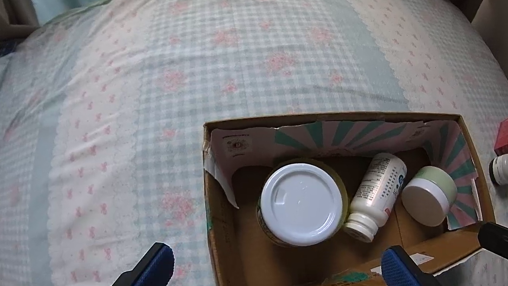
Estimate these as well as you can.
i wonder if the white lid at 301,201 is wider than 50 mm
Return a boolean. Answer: true
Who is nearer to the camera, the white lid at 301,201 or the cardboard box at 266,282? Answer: the white lid
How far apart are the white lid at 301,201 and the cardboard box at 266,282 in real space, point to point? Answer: approximately 121 mm
